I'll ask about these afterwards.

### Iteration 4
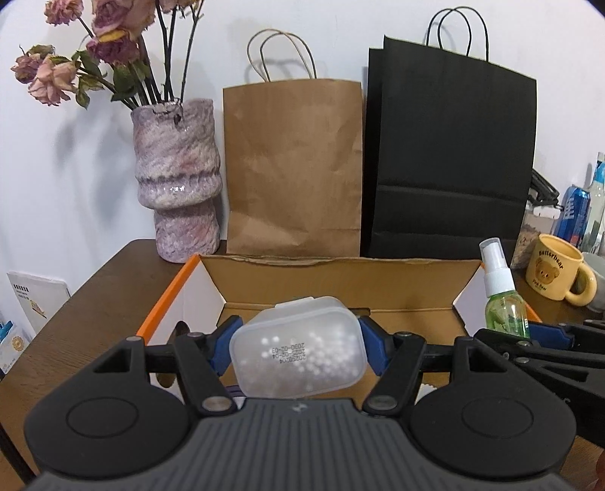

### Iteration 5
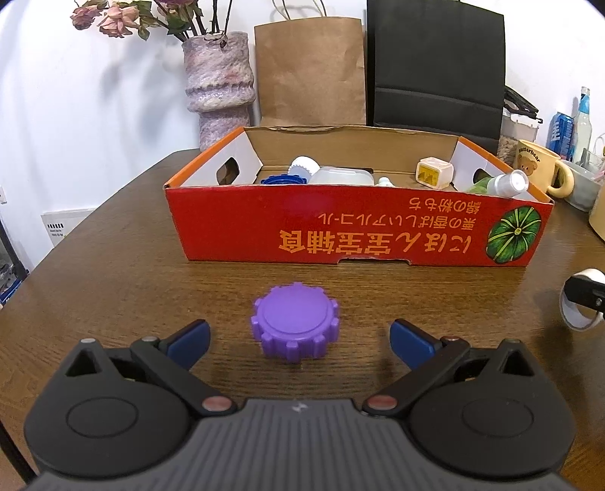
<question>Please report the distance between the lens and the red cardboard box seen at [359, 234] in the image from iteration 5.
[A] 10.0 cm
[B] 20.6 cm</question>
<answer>B</answer>
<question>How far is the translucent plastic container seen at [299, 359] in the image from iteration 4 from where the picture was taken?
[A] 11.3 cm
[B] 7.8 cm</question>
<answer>A</answer>
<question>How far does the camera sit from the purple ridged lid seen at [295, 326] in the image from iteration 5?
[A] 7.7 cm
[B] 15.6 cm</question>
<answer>B</answer>
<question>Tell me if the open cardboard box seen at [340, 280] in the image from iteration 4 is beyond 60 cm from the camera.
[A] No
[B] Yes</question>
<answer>A</answer>
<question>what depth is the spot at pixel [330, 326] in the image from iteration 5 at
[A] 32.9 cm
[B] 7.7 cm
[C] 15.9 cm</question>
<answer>C</answer>
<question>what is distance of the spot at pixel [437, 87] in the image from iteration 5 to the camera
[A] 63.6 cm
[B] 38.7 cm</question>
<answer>B</answer>
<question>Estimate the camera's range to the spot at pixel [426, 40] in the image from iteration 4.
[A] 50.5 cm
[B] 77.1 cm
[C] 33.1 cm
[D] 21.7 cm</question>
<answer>C</answer>
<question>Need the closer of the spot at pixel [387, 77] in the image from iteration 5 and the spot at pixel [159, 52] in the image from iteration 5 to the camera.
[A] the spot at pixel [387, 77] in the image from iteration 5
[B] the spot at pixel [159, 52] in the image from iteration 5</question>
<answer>A</answer>
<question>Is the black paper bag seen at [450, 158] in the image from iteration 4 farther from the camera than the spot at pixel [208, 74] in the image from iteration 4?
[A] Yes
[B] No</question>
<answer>B</answer>
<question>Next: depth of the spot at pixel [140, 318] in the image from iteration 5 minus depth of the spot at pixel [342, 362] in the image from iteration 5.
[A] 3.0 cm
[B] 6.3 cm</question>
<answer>A</answer>
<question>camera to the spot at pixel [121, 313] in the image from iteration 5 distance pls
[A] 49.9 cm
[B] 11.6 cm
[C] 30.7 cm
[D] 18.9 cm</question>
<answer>D</answer>
